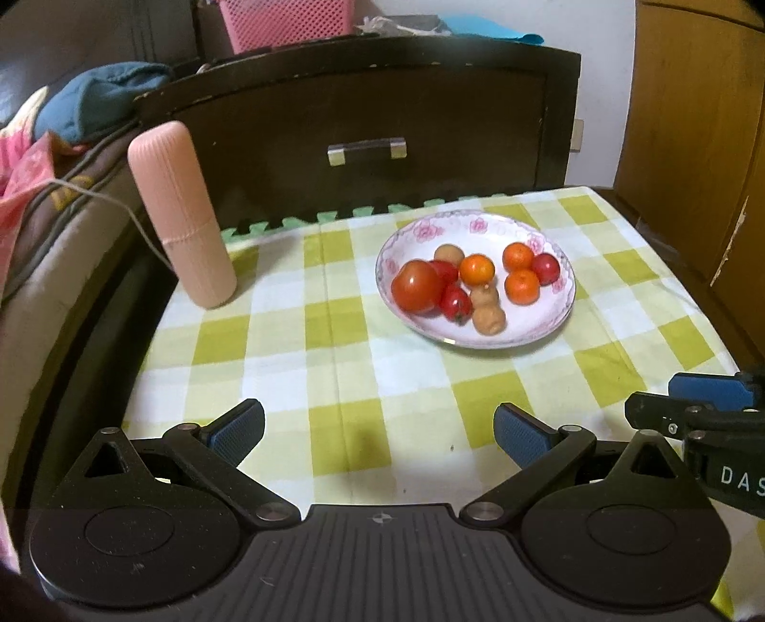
Scanning this image right to left, as in Arabic, would you reach the pink ribbed cylinder at (163, 161) before or after the centre? -> after
If the gripper were directly over the pink ribbed cylinder at (163, 161) but should be over the large tomato at (418, 286), which way should it shift to correct the error, right or left? -> right
